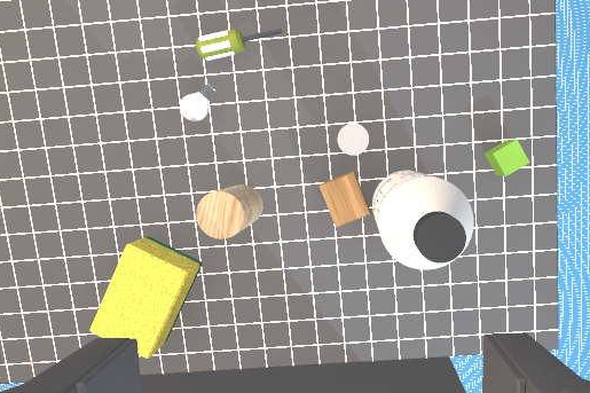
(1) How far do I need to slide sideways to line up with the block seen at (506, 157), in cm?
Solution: That's 15.6 centimetres to the right.
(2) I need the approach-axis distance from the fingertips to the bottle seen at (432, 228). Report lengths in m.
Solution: Looks like 0.149 metres.
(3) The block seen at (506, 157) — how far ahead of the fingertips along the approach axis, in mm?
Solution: 288 millimetres more.
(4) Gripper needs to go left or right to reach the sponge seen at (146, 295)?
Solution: Left, I think.
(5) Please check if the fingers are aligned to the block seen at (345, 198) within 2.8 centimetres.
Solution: Yes
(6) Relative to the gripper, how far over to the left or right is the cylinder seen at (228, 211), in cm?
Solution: Probably 9.4 centimetres to the left.
